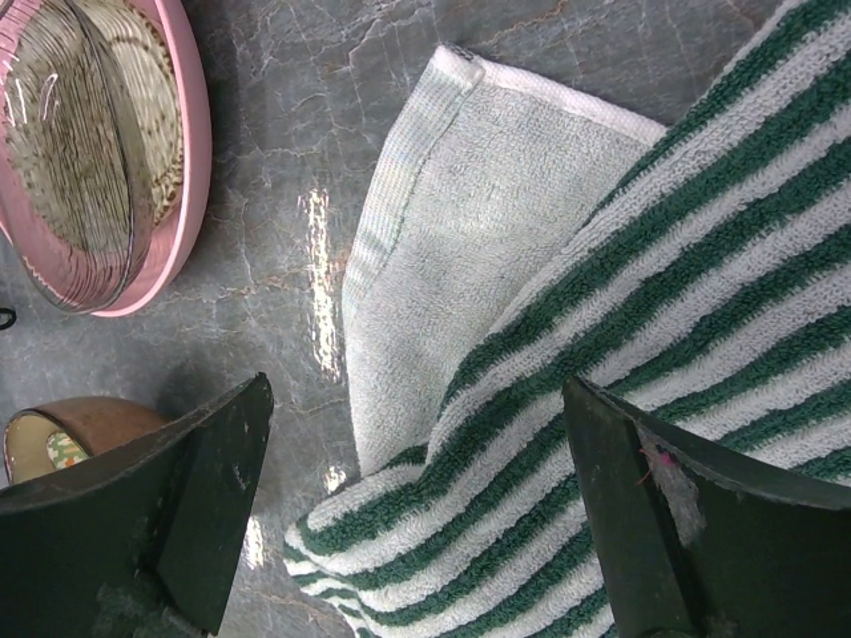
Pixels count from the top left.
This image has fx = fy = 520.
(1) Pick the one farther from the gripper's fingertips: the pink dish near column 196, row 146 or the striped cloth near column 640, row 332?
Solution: pink dish
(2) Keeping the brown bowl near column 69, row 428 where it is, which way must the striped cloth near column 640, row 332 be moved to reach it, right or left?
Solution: left
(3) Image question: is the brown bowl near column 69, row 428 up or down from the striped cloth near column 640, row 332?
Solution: down
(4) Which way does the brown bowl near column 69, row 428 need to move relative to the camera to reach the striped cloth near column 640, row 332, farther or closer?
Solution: closer
